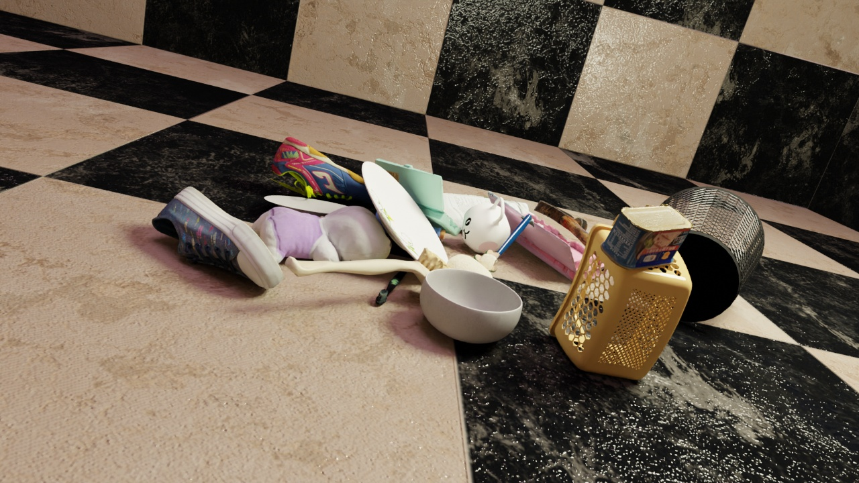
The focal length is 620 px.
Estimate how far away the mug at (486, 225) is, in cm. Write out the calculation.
Opposite edges: (483, 202), (483, 253)
Actual span ≈ 9.4 cm
Span in pixels = 253 - 202 = 51 px
Depth = focal length × actual span / span in pixels = 620 × 9.4 / 51 = 114.3 cm
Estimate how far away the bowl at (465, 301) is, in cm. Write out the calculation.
Opposite edges: (420, 306), (522, 306)
Actual span ≈ 13.5 cm
Span in pixels = 522 - 420 = 102 px
Depth = focal length × actual span / span in pixels = 620 × 13.5 / 102 = 82.1 cm
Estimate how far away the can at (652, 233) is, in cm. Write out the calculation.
Opposite edges: (606, 237), (686, 236)
Actual span ≈ 9.6 cm
Span in pixels = √((686 - 606)² + (237 - 236)²) = 80 px
Depth = focal length × actual span / span in pixels = 620 × 9.6 / 80 = 74.4 cm
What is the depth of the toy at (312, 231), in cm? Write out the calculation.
Opposite edges: (258, 235), (385, 233)
Actual span ≈ 19.4 cm
Span in pixels = √((385 - 258)² + (235 - 233)²) = 127 px
Depth = focal length × actual span / span in pixels = 620 × 19.4 / 127 = 94.7 cm
